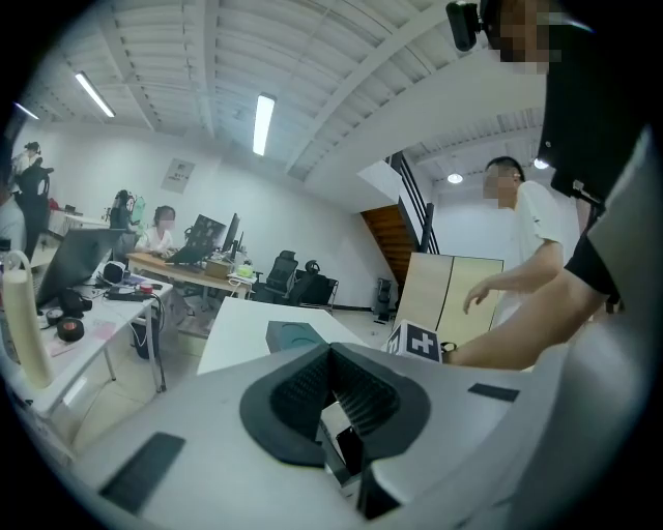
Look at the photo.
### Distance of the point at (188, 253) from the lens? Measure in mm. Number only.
1020

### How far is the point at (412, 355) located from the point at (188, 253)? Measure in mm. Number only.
1575

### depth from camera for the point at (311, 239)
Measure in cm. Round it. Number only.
416

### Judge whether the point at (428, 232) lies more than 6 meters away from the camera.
no

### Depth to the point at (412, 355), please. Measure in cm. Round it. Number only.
18

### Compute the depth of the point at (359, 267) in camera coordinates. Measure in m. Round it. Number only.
5.18

